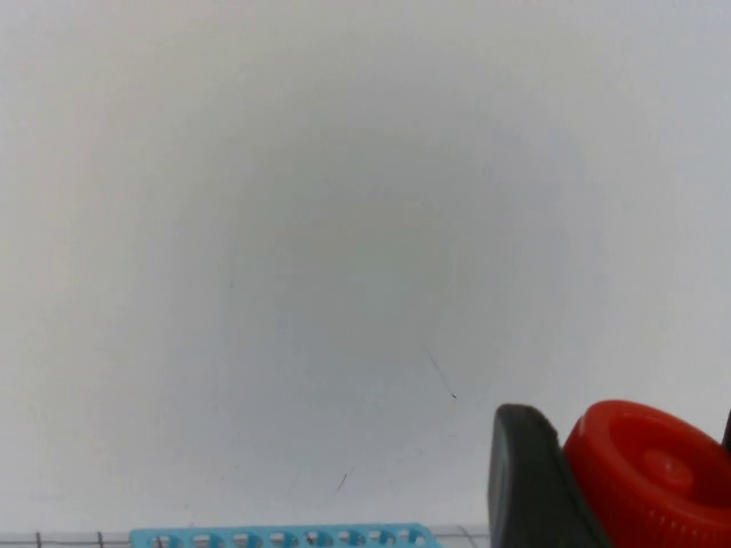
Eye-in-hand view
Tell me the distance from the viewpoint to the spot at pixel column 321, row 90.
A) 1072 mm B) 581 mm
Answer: B)
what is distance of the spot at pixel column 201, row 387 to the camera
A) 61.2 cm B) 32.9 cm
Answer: A)
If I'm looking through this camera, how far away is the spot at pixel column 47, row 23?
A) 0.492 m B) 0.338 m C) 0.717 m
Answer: A)
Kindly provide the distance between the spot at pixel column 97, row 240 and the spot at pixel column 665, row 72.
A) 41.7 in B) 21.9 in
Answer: B)
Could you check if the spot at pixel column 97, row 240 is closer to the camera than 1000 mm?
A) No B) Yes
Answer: B)
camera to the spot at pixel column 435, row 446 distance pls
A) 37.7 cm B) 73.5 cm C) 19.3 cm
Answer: B)
